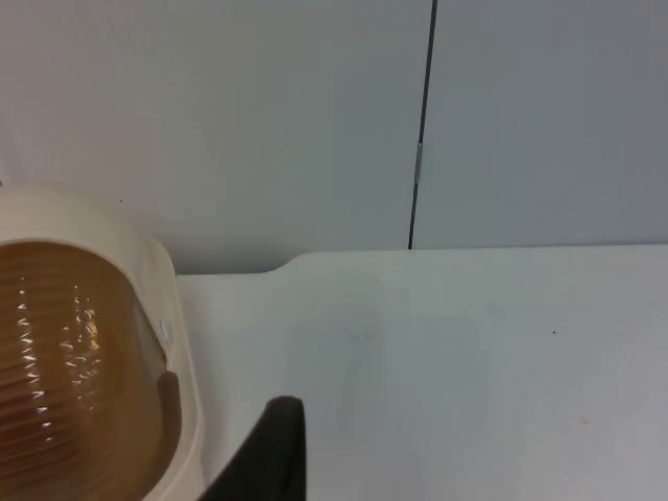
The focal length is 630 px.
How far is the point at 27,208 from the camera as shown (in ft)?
1.236

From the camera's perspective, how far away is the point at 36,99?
545 millimetres

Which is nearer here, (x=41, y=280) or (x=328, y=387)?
(x=41, y=280)

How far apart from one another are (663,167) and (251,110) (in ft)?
1.289

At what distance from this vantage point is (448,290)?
652 millimetres

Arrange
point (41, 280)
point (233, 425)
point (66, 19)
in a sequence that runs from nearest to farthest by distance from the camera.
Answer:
point (41, 280), point (66, 19), point (233, 425)

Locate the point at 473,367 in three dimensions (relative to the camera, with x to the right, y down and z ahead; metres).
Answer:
(0.130, 0.092, 0.589)

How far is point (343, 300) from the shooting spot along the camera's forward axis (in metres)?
0.647

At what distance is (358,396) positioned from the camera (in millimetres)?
572

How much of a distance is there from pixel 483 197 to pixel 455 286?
94 millimetres

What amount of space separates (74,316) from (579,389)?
1.400ft

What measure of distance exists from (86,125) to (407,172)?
0.294m

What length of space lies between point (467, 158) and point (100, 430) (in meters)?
0.398

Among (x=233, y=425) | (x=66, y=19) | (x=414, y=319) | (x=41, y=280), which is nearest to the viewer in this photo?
(x=41, y=280)

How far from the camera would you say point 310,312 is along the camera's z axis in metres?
0.637

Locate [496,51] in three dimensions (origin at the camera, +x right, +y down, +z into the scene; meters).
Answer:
(0.131, -0.175, 0.515)

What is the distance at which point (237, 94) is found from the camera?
21.36 inches

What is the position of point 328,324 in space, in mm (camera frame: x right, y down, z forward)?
(-4, 55, 626)

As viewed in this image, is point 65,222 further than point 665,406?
No

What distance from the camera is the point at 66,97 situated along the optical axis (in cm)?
54.3

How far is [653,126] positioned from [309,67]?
31.4 cm

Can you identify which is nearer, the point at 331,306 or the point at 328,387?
the point at 328,387

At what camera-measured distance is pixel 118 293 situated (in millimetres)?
389
